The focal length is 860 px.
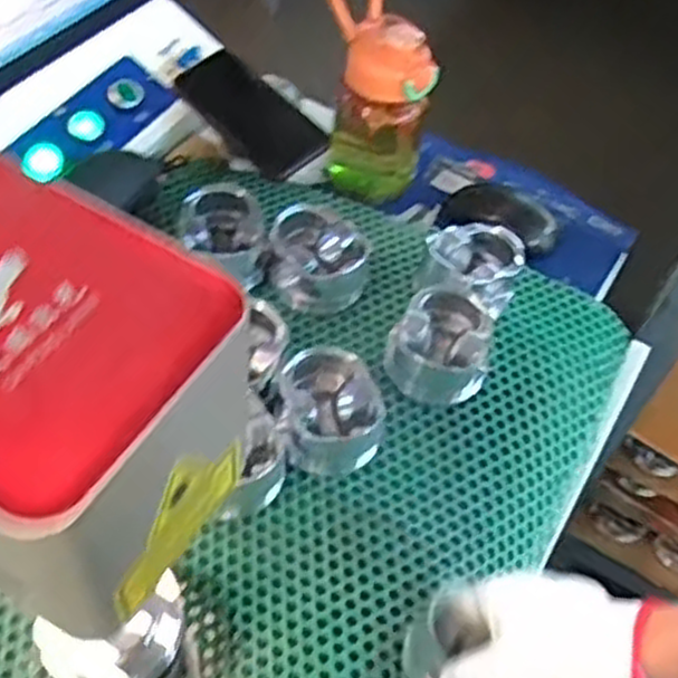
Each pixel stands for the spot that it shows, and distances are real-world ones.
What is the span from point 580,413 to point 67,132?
0.531 metres

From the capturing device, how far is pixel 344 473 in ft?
2.168

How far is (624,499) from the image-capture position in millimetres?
1194

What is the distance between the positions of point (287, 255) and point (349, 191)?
0.179 m

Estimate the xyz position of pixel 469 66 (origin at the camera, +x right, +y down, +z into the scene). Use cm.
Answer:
(28.9, -60.3, 197.0)

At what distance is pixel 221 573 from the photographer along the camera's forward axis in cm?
59.5

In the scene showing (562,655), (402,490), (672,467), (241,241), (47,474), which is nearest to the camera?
(47,474)

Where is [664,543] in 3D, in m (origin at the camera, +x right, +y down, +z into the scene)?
(0.462, 0.292, 1.230)

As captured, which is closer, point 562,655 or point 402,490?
point 562,655

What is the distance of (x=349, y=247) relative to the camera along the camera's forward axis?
2.436ft

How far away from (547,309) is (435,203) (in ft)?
0.578

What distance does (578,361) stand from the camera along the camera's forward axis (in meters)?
0.763

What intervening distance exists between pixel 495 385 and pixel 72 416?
528 mm

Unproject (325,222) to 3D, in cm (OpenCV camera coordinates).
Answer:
(-1.2, -10.1, 76.2)

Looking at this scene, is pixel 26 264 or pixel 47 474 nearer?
pixel 47 474

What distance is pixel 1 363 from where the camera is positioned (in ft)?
0.802

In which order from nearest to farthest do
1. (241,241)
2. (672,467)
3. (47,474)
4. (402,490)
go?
(47,474), (402,490), (241,241), (672,467)

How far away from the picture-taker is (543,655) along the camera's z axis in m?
0.459

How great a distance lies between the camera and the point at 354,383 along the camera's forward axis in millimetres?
657

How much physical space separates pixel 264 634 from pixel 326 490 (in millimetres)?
120

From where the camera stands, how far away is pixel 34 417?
0.764 ft

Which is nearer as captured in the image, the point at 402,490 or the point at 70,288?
the point at 70,288
